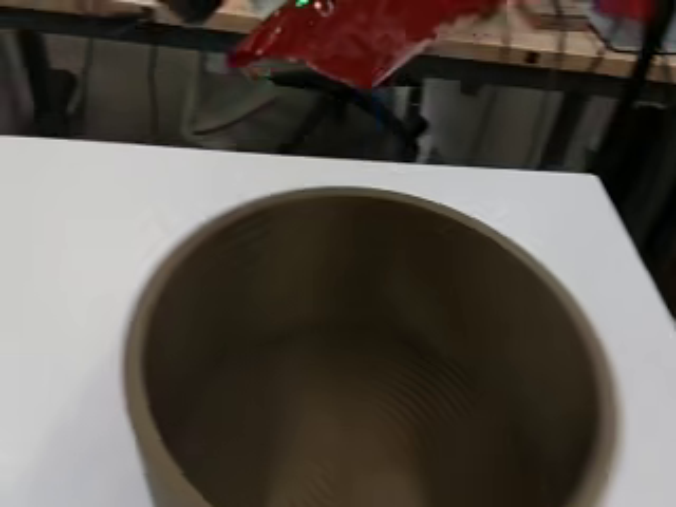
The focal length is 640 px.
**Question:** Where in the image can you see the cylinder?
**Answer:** (370, 349)

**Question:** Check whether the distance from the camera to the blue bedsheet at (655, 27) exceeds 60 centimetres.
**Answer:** I can't see the blue bedsheet here.

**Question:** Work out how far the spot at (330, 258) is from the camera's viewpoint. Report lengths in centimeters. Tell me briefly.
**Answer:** 31.5 centimetres from the camera.

